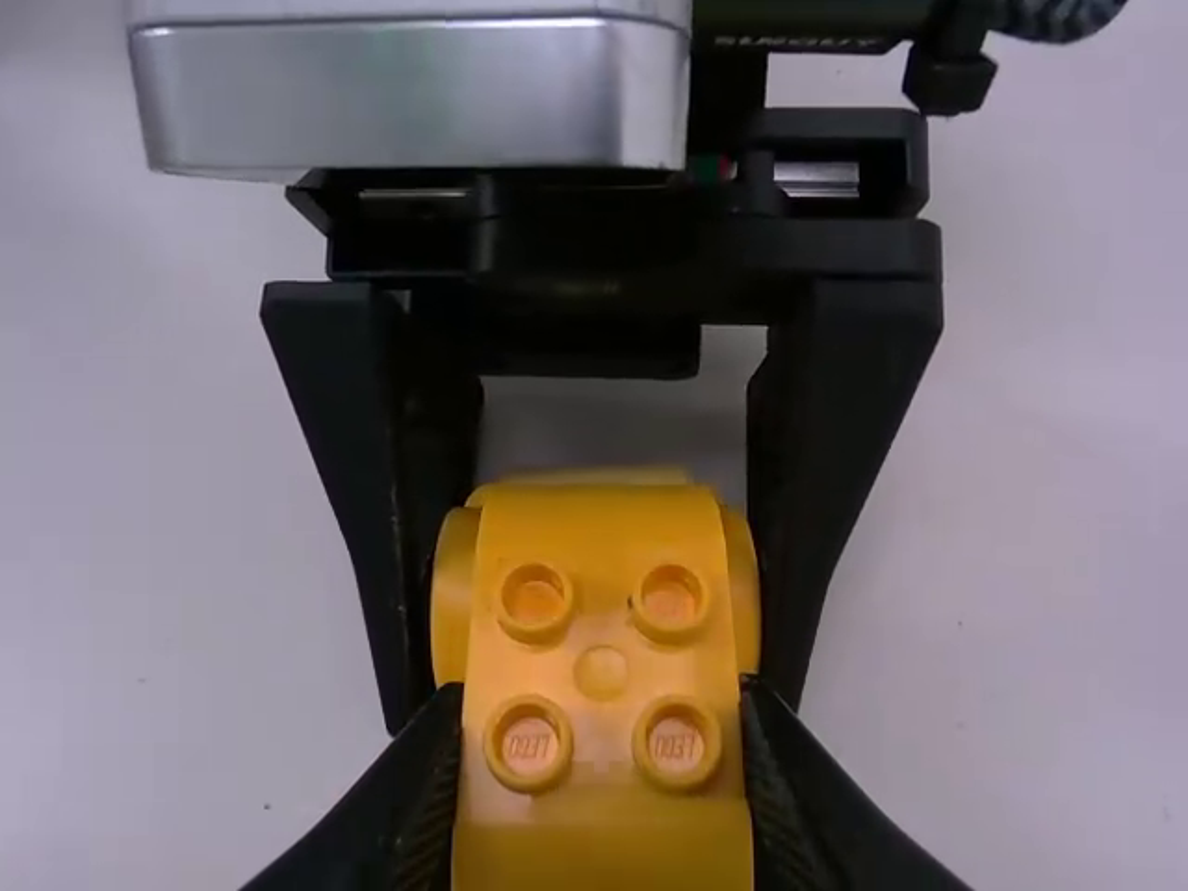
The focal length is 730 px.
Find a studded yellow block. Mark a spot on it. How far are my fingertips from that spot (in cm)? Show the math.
Where the fingertips would meet: pixel (601, 721), depth ≈ 9.5 cm
Studded yellow block: pixel (602, 734), depth ≈ 8.1 cm
Ahead = object depth − fingertip depth = 8.1 − 9.5 = -1.4 cm
Right of the fingertips ≈ 0.0 cm
Down from the fingertips ≈ -0.4 cm
Distance = √(ahead² + right² + down²) = √((-1.4)² + 0.0² + (-0.4)²) = 1.5 cm
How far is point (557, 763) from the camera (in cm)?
7.7
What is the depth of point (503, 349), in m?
0.148
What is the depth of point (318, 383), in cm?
11.1
